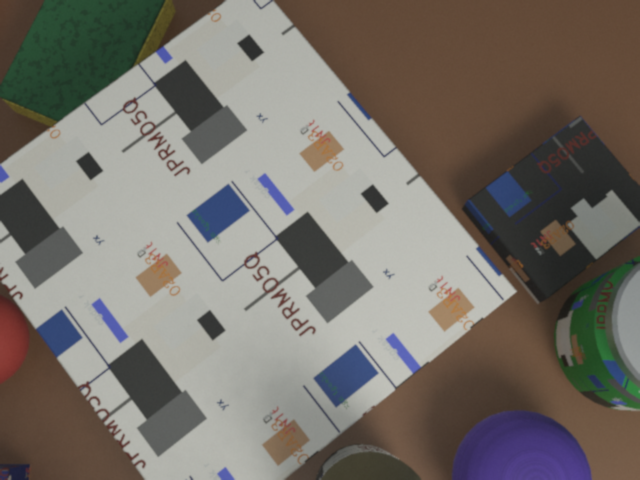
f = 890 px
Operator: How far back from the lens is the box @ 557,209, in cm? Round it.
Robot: 52 centimeters
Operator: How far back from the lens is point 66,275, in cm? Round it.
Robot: 46 centimeters
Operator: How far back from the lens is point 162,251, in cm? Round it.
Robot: 46 centimeters
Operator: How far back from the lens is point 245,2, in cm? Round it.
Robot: 49 centimeters
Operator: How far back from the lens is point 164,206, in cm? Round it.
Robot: 47 centimeters
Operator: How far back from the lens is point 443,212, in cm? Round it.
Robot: 47 centimeters
